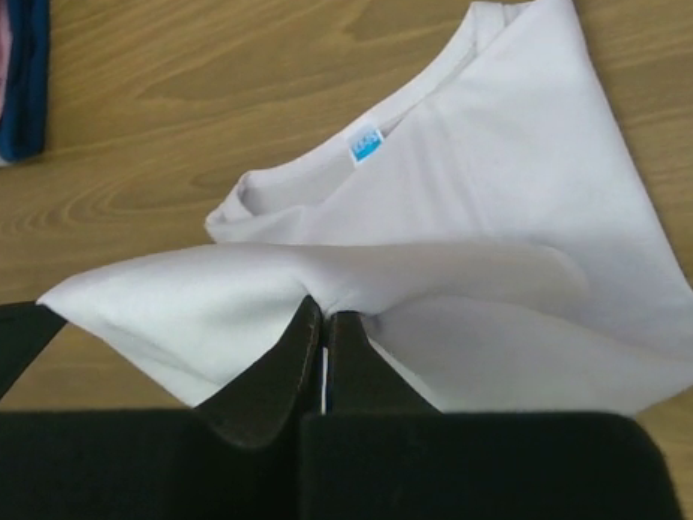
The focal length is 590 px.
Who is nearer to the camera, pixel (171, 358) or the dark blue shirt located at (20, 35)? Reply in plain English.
The closer one is pixel (171, 358).
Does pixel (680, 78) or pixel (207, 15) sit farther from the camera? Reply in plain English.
My answer is pixel (207, 15).
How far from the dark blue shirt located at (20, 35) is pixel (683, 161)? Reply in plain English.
I'd say 50.5 centimetres.
